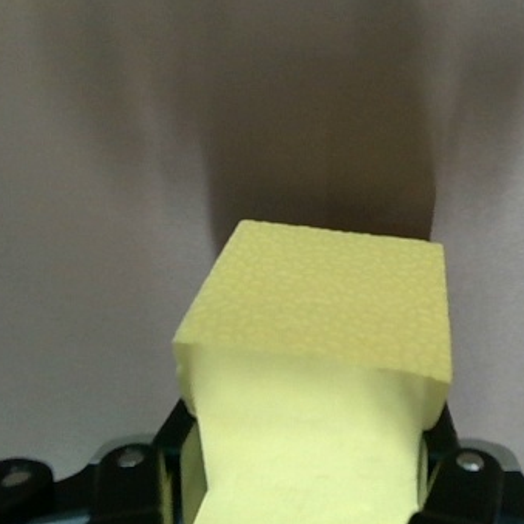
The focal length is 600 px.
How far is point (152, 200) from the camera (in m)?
0.201
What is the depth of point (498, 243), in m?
0.181
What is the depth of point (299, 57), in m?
0.171
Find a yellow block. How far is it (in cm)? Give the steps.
Position in the image: (313, 356)
Edges: (180, 379), (439, 409)
Apparent size = √((439 - 180)² + (409 - 379)²) = 261 px
Actual size ≈ 5.4 cm
Distance = focal length × actual size / apparent size = 600 × 5.4 / 261 = 12.4 cm
